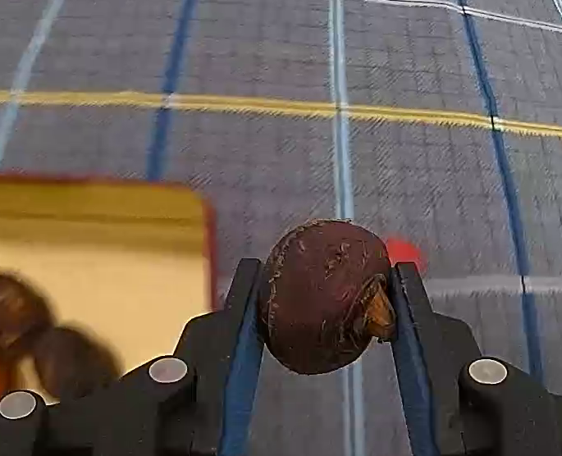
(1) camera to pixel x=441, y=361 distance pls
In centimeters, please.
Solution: 8.6 cm
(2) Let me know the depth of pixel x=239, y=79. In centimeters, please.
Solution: 29.6 cm
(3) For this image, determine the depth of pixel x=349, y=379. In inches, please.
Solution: 9.1 in
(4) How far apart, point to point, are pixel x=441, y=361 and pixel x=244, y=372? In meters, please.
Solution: 0.037 m
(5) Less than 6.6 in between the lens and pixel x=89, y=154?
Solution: no
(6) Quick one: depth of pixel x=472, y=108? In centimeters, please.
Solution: 30.0 cm
